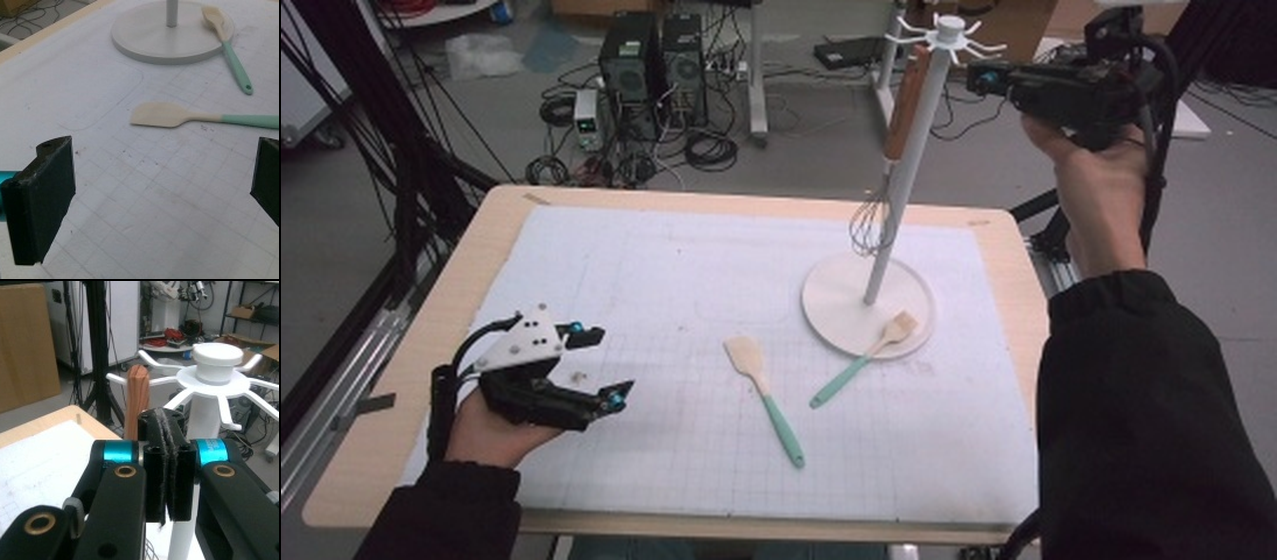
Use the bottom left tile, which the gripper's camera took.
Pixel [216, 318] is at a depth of 326.8cm.
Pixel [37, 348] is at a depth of 197.0cm.
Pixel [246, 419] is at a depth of 174.7cm.
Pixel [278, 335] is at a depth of 281.0cm.
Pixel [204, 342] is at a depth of 316.5cm.
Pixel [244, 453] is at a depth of 164.7cm.
